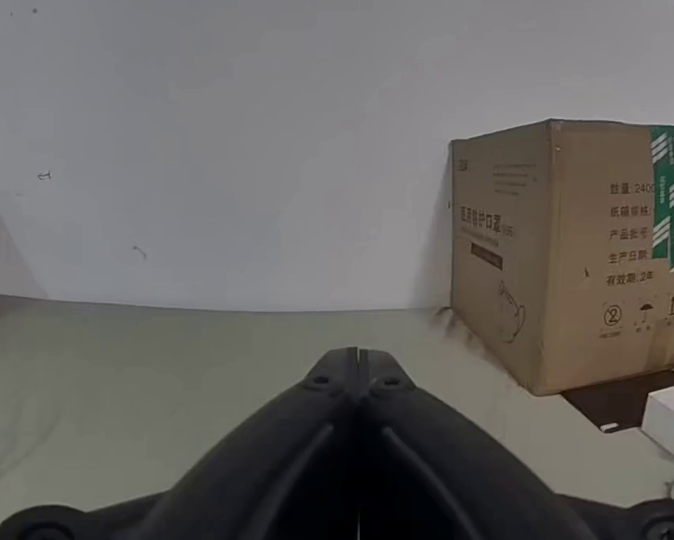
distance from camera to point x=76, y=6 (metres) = 1.1
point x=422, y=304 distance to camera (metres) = 1.4
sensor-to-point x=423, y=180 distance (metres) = 1.3
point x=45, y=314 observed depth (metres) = 1.1
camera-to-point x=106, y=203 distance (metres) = 1.3
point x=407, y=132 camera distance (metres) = 1.3
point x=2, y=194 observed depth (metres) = 1.2
